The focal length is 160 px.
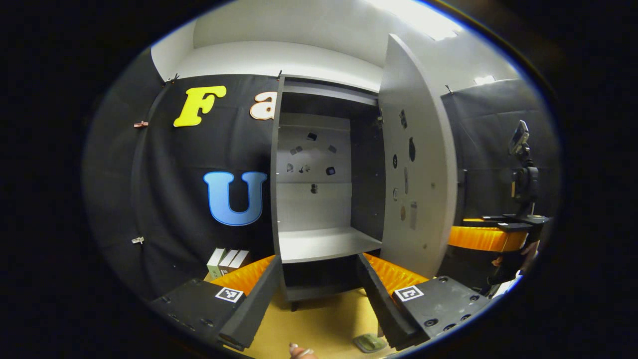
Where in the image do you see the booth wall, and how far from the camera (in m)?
(189, 199), 0.655 m

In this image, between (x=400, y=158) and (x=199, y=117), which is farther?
(x=199, y=117)

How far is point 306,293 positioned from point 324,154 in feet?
2.177

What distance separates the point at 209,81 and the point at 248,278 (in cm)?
124.5

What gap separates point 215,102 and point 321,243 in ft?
3.410

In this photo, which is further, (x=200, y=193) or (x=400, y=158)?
(x=200, y=193)

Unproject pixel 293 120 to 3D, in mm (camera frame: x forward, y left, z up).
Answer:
(690, 113, 325)

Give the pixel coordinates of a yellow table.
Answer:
(323,324)

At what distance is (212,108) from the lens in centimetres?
71.3

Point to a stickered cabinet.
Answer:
(323, 244)

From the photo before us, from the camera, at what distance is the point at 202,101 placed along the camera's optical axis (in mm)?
679

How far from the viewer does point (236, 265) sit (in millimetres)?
413

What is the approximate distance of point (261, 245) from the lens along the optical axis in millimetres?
793

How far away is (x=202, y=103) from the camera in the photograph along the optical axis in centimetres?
68.0

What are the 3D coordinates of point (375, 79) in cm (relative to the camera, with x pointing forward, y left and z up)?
(122.9, -59.0, 117.7)

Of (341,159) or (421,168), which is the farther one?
(341,159)

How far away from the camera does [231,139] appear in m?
0.766

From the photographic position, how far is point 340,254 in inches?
17.39

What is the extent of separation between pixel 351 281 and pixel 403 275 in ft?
1.773

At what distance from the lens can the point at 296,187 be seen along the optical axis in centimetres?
69.9
